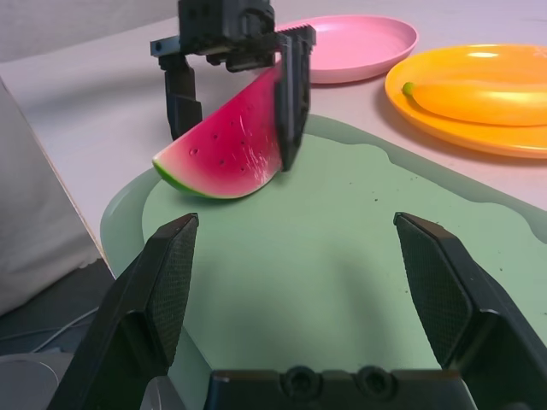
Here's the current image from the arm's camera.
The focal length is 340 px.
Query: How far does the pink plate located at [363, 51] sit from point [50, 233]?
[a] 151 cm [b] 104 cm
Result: b
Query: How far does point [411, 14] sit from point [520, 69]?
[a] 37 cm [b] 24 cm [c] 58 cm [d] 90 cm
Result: b
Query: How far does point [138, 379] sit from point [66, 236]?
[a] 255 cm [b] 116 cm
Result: b
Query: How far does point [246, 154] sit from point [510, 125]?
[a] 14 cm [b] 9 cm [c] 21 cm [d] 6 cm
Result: c
